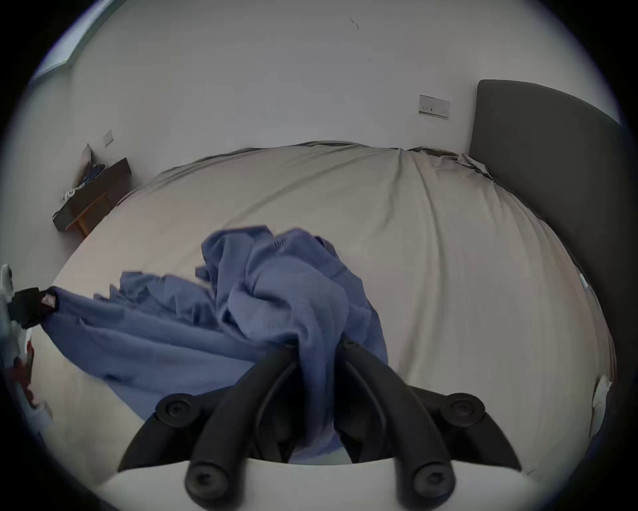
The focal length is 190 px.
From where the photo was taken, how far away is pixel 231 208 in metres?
0.382

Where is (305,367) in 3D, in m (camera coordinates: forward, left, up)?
(0.084, 0.007, -0.056)

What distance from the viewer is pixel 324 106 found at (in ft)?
2.344

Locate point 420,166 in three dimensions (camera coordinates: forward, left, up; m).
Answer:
(0.575, -0.368, 0.326)

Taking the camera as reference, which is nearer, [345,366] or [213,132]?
[345,366]

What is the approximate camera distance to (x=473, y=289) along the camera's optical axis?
197mm

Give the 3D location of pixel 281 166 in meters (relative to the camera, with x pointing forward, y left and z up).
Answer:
(0.577, 0.123, 0.296)

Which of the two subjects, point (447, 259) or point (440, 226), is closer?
point (447, 259)

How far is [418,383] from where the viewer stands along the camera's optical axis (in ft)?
0.429

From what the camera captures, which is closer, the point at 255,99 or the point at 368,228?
the point at 368,228

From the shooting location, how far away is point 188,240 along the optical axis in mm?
307

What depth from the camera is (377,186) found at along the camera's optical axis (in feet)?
1.400

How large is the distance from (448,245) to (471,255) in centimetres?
4.4

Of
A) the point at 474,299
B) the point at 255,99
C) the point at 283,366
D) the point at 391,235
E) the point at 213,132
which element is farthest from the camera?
the point at 213,132

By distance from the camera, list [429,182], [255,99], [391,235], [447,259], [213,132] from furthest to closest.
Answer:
[213,132] → [255,99] → [429,182] → [391,235] → [447,259]

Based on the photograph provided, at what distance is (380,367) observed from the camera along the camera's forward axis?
0.230 feet

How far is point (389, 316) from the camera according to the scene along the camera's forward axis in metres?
0.186

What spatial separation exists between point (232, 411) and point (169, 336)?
0.612 feet

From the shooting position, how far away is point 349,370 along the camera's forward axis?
73mm

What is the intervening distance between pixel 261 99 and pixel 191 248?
84.5 cm

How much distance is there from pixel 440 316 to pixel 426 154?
0.870 m

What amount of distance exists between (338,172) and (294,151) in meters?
0.366

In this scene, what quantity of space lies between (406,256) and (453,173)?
22.12 inches
